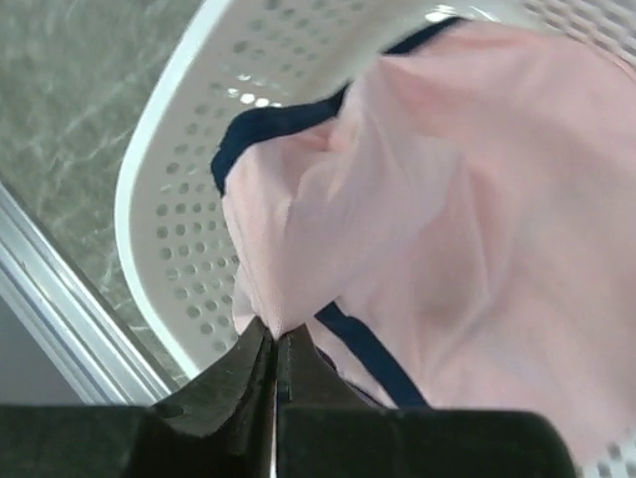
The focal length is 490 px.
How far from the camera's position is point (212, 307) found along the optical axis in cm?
26.9

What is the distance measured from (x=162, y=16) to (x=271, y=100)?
0.116m

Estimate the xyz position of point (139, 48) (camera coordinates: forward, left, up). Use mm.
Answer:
(333, 122, 130)

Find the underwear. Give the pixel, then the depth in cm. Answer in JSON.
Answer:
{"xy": [413, 211], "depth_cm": 18.5}

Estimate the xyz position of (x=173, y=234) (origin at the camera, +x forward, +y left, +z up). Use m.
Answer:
(0.266, 0.079, 0.003)

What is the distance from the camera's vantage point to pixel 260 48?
0.232 metres

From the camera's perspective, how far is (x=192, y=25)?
8.28 inches

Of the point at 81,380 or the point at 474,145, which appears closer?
the point at 474,145

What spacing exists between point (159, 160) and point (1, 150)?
263 mm

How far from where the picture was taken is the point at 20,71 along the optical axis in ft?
1.267

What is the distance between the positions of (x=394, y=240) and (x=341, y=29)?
0.135 meters

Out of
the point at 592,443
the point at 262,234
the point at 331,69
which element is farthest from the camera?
the point at 331,69

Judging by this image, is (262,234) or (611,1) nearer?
(262,234)

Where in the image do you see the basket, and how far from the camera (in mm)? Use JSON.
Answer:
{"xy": [170, 229], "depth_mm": 263}

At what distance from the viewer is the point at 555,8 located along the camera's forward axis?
0.211m

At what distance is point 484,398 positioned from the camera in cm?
25.3

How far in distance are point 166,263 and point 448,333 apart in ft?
0.502

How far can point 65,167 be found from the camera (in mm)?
382

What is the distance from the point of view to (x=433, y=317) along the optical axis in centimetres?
25.4
